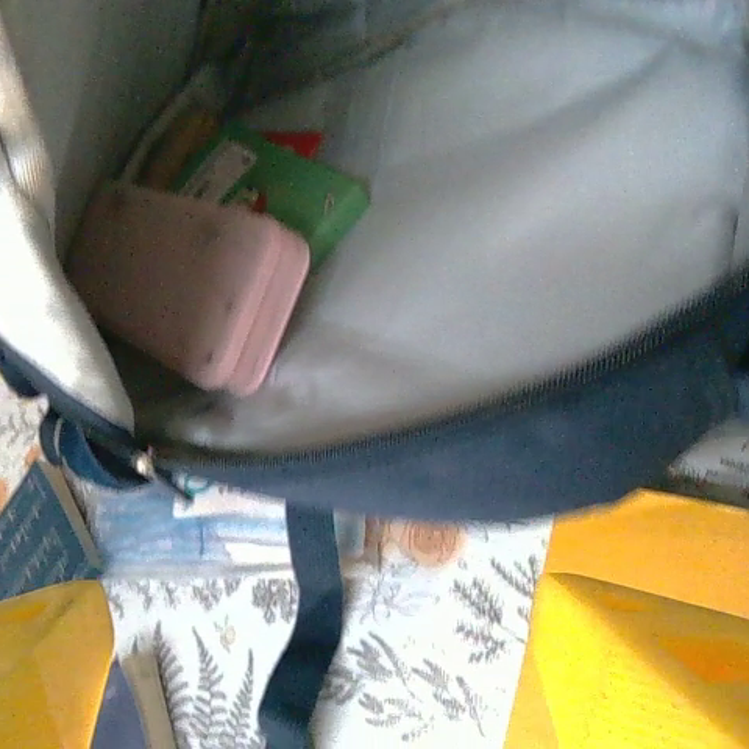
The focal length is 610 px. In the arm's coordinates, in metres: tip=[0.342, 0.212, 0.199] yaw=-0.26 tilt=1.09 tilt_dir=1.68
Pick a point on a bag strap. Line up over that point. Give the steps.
Bag strap: at (319, 623)
Where the gripper would land: (599, 674)
Gap right in the picture: about -0.122 m
Gap up in the picture: about 0.030 m
Picture right, in the arm's axes = (cos(yaw), sin(yaw)) = (cos(-0.26), sin(-0.26)) = (0.966, -0.257)
Picture up, in the arm's axes = (-sin(yaw), cos(yaw)) = (0.257, 0.966)
Move = gap right * picture right + gap up * picture up = -0.122 * (0.966, -0.257) + 0.030 * (0.257, 0.966) = (-0.110, 0.060) m
Target = tip + move = (0.342, 0.212) + (-0.110, 0.060) = (0.232, 0.272) m
Length of the move = sqrt((-0.110)^2 + 0.060^2) = 0.125 m
Already lined up (within 0.02 m)? 0.125 >= 0.02, so no
